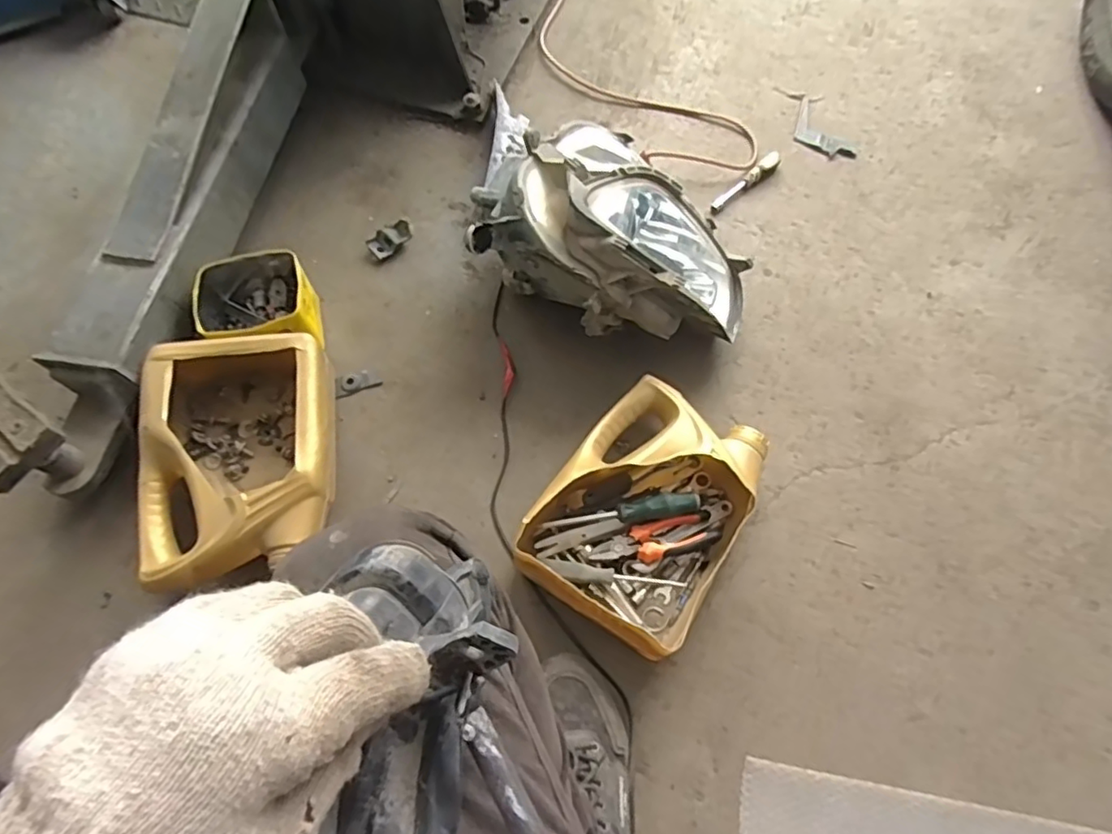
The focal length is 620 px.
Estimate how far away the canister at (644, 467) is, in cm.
72.9
